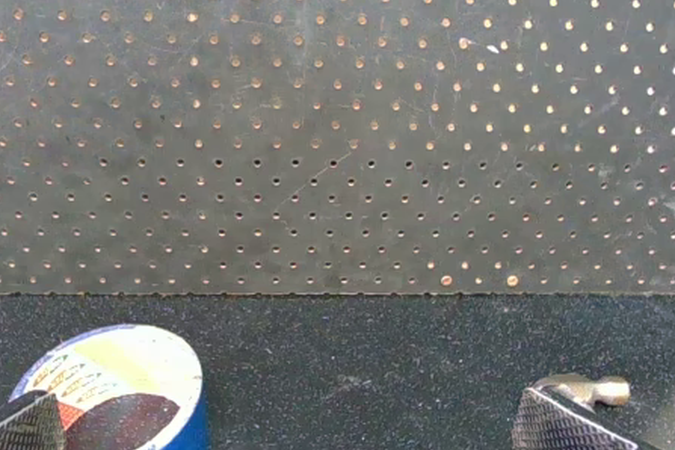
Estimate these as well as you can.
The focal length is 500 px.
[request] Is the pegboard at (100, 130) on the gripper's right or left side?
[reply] left
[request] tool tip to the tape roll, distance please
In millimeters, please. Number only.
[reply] 198
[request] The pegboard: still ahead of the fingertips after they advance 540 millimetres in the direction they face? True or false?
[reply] false
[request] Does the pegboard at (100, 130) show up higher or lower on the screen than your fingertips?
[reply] higher
